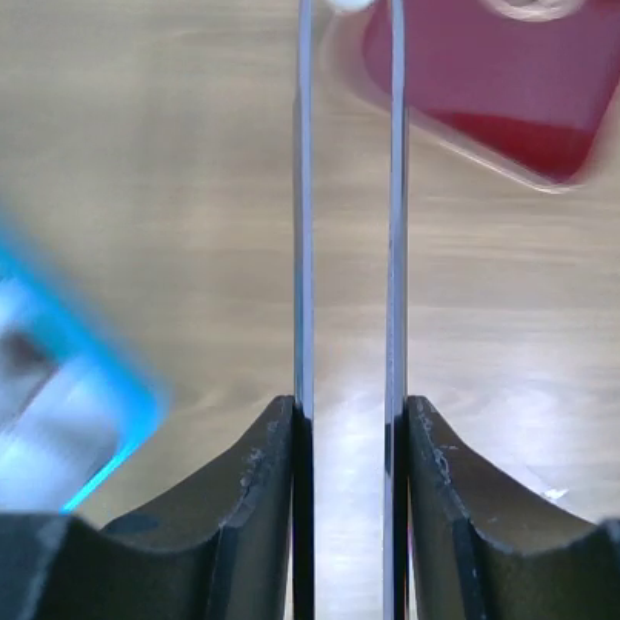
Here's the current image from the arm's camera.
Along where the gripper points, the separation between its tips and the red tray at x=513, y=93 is 10.4 inches.
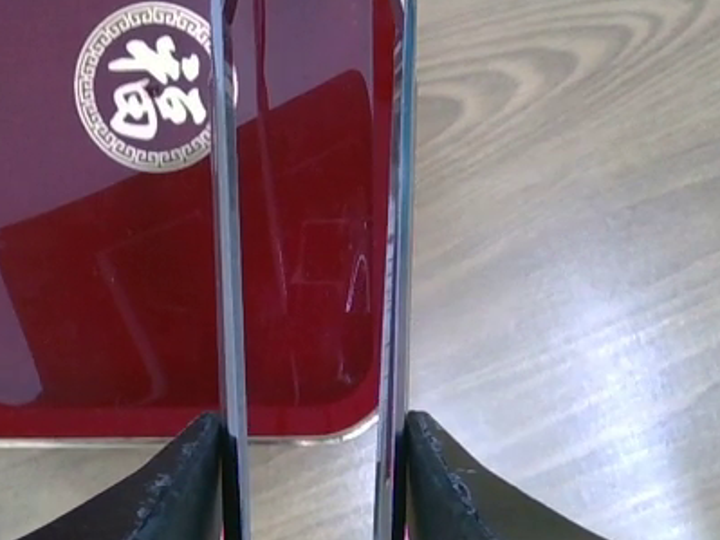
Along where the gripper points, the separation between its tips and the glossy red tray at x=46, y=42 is 5.8 inches.
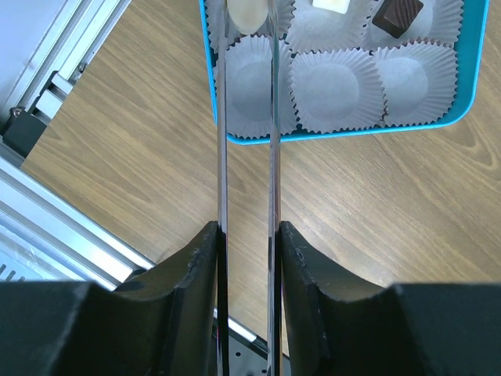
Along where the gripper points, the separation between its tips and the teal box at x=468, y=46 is 5.2 inches.
